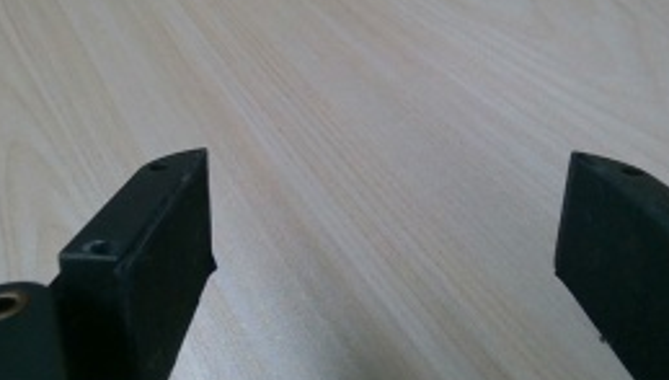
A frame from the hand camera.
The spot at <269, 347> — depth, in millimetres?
approx. 142 mm
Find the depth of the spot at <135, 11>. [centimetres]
approx. 22.4 cm
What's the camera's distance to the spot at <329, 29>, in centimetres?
approx. 19.6 cm
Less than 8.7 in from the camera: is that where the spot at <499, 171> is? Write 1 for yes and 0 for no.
1
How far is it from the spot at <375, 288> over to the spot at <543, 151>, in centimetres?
approx. 6.0 cm
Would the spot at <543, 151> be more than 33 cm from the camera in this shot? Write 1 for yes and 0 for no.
0
